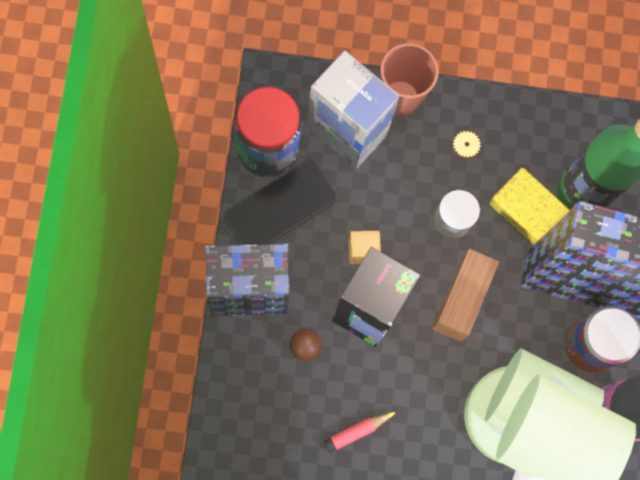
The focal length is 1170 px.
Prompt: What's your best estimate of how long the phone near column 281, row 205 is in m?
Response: 0.15 metres

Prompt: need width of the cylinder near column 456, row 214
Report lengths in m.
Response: 0.05 metres

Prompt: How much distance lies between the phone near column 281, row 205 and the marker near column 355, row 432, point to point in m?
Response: 0.33 metres

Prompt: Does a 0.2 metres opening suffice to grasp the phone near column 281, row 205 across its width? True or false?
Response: true

